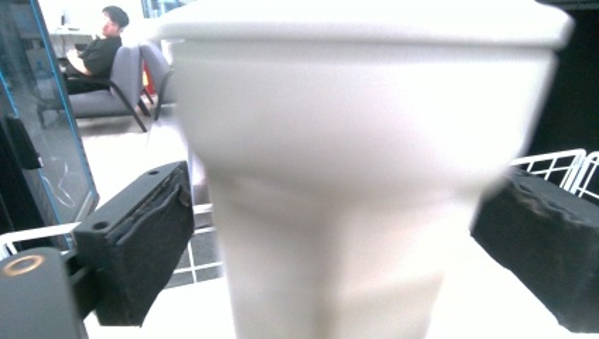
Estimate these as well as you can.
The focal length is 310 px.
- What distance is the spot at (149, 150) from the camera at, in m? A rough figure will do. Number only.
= 2.6
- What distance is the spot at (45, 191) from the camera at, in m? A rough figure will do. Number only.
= 1.2
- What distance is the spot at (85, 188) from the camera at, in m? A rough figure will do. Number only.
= 1.6
